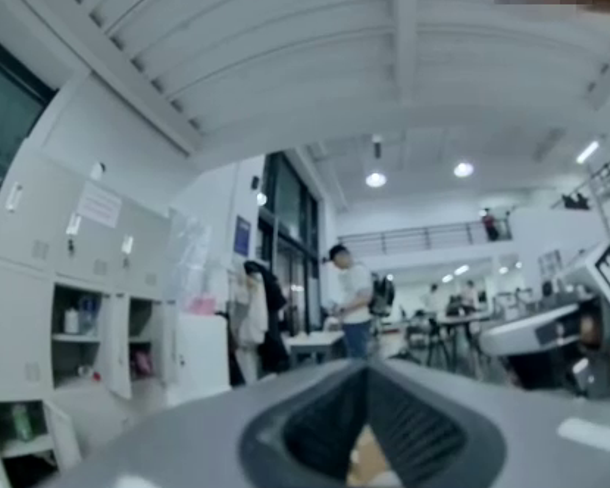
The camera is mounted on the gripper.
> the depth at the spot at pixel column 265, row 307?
Maybe 2235 millimeters.
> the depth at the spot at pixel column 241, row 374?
Maybe 1793 millimeters.
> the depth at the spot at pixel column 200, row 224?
Maybe 1663 millimeters.
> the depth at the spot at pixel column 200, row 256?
Maybe 1638 millimeters.
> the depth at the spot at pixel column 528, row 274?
Maybe 4132 millimeters.
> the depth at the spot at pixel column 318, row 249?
Maybe 6371 millimeters.
